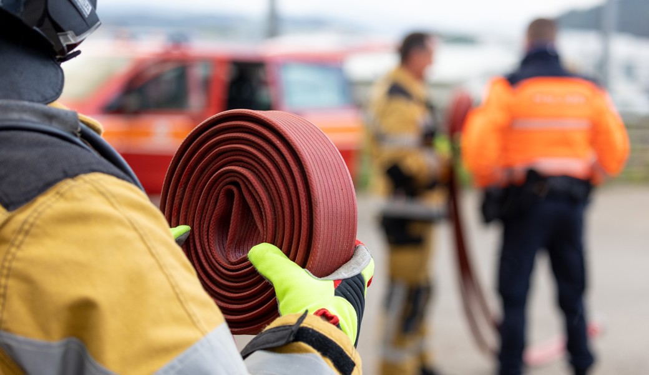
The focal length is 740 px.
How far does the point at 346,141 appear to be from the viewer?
8523 millimetres

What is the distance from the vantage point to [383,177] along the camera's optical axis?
181 inches

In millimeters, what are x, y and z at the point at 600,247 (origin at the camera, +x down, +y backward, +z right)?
(655, -8133, 3035)

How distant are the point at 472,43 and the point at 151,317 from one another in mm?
24308

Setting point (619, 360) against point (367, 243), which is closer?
point (619, 360)

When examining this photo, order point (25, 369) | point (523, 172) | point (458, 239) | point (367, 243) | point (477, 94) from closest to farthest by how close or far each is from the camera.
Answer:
point (25, 369) < point (523, 172) < point (458, 239) < point (367, 243) < point (477, 94)

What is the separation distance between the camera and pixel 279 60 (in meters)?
8.53

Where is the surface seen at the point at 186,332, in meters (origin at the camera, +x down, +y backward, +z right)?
(0.18, -0.94, -0.18)

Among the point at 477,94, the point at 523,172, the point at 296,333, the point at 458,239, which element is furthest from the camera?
the point at 477,94

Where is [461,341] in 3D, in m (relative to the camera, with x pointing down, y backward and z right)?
(1.08, -5.20, 0.96)

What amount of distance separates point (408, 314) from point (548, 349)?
44.0 inches

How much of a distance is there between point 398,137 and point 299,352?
339cm

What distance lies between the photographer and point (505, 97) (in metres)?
4.11

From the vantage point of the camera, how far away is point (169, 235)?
100 cm

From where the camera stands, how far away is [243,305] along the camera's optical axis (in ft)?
4.63

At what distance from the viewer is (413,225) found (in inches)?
177

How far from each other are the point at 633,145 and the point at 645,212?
265 centimetres

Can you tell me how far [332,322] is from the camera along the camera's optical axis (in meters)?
1.21

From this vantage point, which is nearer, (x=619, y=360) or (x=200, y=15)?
(x=619, y=360)

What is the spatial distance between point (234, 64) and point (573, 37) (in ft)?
42.5

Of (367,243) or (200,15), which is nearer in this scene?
(367,243)

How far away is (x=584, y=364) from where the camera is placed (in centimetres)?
418

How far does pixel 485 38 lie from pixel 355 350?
24671 mm
